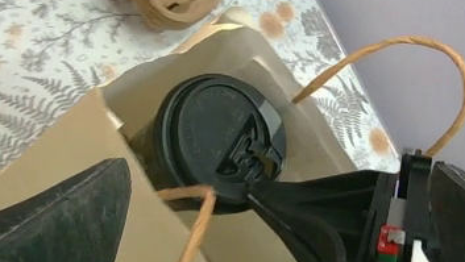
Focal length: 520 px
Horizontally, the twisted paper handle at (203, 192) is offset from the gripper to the left.
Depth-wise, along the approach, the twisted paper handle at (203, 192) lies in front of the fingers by seven centimetres.
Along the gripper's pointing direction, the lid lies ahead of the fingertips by eleven centimetres.
